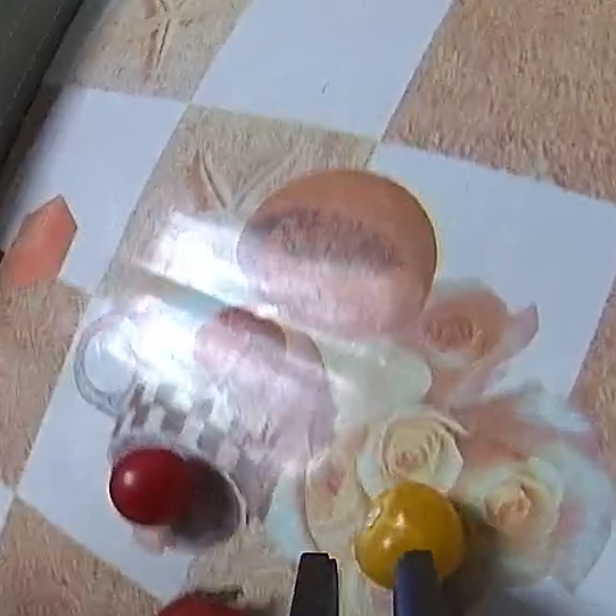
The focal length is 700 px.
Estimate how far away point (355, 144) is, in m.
0.170
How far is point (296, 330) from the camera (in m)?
0.166
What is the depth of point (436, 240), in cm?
15.8
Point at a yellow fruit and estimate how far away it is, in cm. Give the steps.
Location: (410, 530)
Endpoints: (354, 542), (464, 524)
Size in the image = √((464 - 354)² + (542 - 524)²) = 111 px
Real size ≈ 2.2 cm
Depth = focal length · real size / size in the image = 700 · 2.2 / 111 = 13.9 cm
